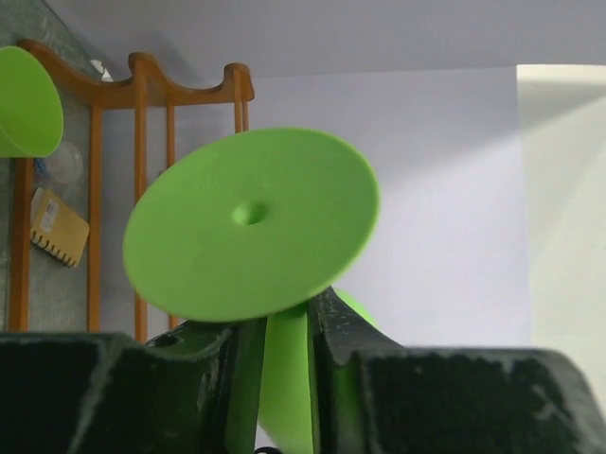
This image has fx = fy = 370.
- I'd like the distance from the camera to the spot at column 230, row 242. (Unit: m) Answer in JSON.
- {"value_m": 0.100}
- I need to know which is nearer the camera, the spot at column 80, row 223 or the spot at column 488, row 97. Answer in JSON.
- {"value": "spot at column 80, row 223"}
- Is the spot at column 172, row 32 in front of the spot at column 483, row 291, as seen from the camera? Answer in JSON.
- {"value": true}
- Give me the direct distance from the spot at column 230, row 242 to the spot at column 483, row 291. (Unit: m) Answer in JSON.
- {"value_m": 0.793}
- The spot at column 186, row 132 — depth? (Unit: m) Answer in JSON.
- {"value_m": 0.775}
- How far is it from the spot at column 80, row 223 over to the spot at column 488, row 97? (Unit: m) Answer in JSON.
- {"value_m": 0.841}
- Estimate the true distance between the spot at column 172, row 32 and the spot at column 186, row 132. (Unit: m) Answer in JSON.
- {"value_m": 0.191}
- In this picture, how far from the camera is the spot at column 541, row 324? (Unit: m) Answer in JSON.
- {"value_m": 0.811}
